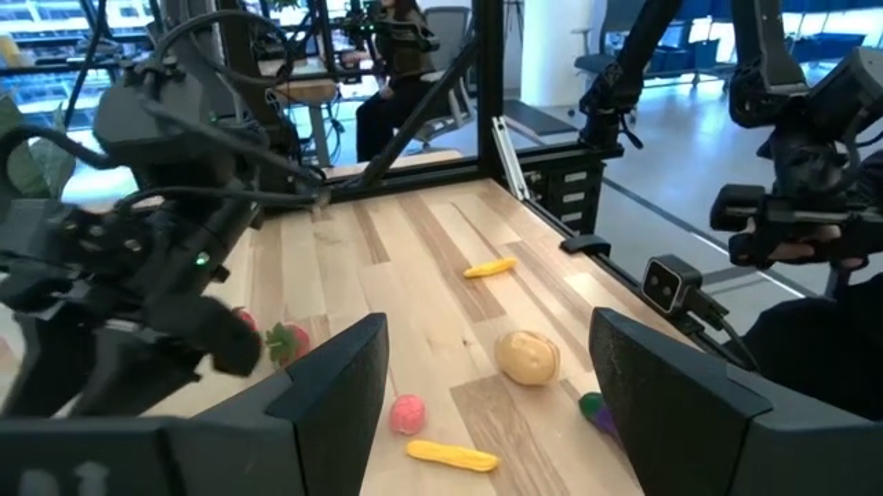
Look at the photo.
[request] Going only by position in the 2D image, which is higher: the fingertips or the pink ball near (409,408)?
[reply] the fingertips
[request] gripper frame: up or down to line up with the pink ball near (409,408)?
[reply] down
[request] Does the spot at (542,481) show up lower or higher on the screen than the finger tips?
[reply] lower
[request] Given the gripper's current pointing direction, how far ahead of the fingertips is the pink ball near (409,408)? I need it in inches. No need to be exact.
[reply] 7 in
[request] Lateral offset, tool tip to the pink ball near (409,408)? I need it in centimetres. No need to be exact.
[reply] left 4 cm
